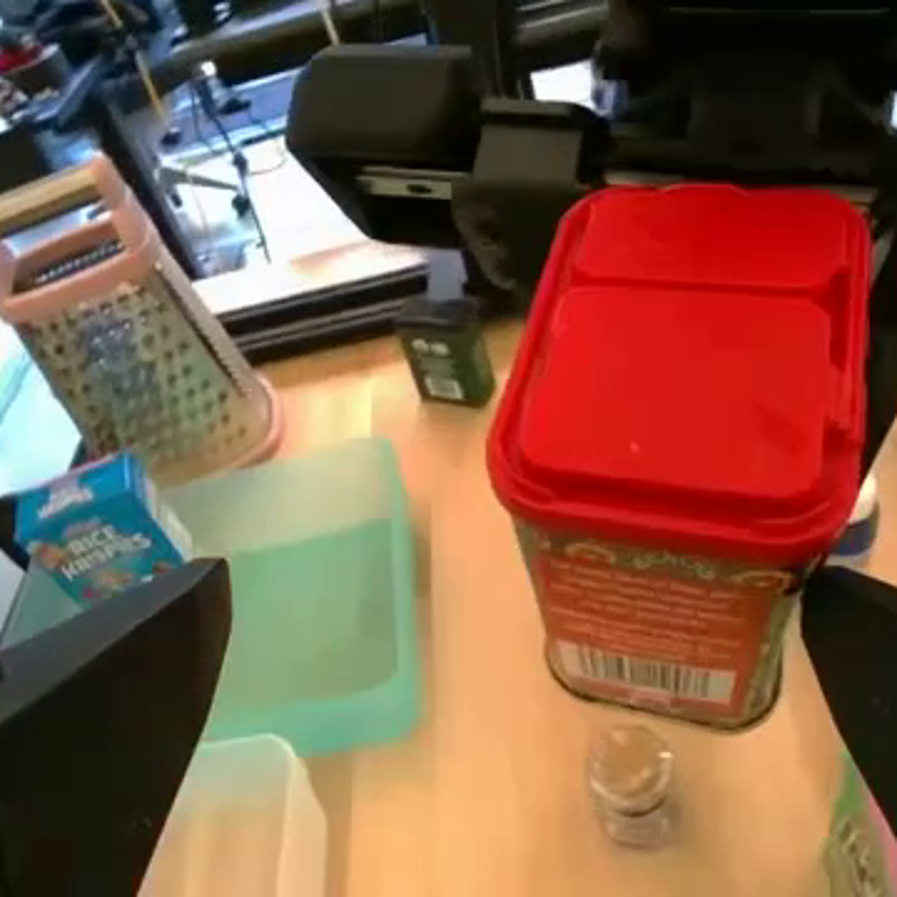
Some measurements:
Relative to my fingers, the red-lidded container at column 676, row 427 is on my right.
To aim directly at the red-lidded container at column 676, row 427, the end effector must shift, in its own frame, up.
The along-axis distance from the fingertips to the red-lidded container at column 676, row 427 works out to 0.007 meters.
